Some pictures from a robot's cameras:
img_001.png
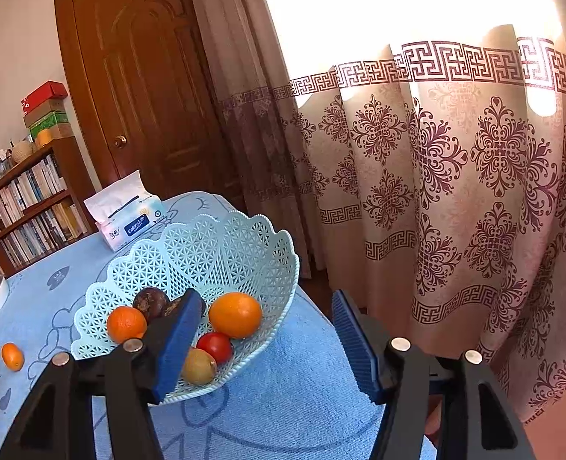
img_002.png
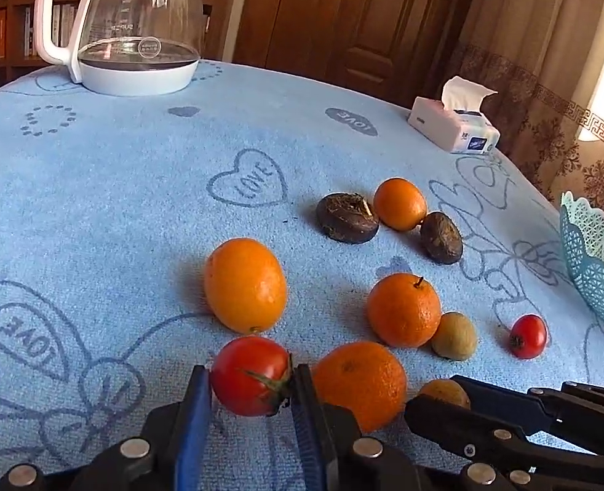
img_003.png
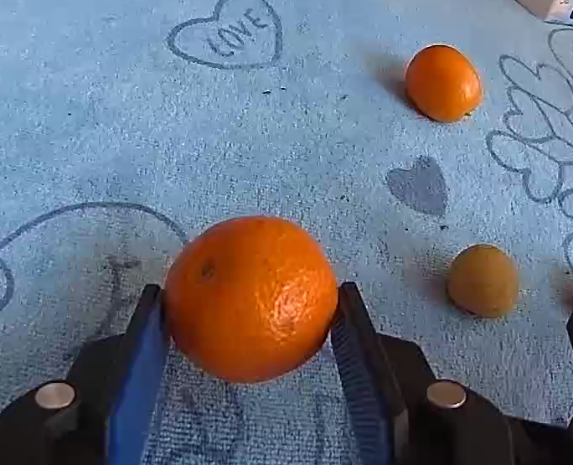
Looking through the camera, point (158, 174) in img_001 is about 1289 mm away.
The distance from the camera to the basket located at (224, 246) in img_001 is 279 mm.
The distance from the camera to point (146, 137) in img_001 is 1195 mm.
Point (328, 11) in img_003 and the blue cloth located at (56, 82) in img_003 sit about 176 mm from each other.
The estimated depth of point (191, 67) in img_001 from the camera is 1125 mm.
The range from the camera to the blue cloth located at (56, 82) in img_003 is 195 mm.
